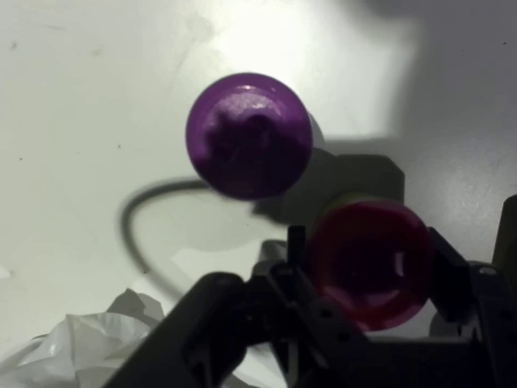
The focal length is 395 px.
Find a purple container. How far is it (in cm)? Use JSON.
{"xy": [248, 135], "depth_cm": 13.6}
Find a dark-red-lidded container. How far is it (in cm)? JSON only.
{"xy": [374, 280], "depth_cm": 14.7}
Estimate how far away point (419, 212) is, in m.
0.20
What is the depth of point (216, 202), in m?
0.20
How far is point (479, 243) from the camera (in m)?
0.20
